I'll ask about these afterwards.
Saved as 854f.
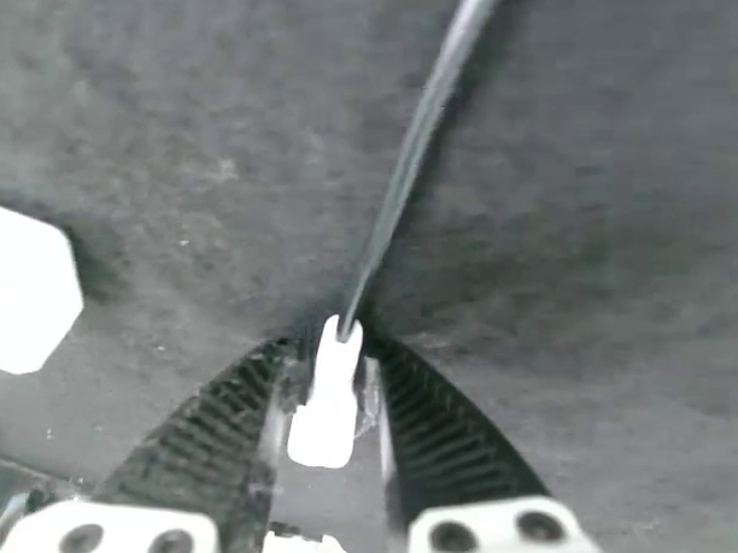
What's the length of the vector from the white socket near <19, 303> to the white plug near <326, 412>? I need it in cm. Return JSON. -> {"result_cm": 6.2}
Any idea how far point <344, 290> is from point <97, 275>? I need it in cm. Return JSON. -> {"result_cm": 5.6}
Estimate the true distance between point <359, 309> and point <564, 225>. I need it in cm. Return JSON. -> {"result_cm": 4.1}
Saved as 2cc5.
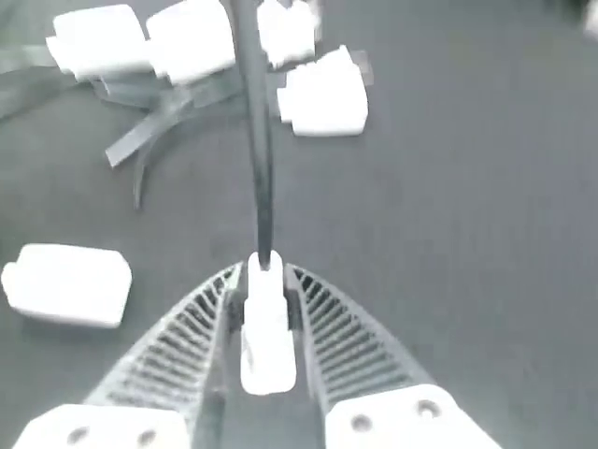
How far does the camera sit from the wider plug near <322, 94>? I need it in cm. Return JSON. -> {"result_cm": 26.6}
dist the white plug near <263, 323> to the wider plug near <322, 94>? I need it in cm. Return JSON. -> {"result_cm": 18.7}
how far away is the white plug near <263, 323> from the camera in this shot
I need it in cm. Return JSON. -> {"result_cm": 11.4}
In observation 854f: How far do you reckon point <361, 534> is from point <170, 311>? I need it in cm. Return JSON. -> {"result_cm": 14.7}
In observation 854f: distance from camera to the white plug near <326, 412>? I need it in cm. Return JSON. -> {"result_cm": 11.7}
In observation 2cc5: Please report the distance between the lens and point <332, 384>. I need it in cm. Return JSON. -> {"result_cm": 8.6}
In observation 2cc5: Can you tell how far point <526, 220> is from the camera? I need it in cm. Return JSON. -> {"result_cm": 26.9}
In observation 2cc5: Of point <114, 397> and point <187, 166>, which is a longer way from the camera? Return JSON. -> {"result": "point <187, 166>"}
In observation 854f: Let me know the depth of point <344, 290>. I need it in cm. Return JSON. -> {"result_cm": 10.6}
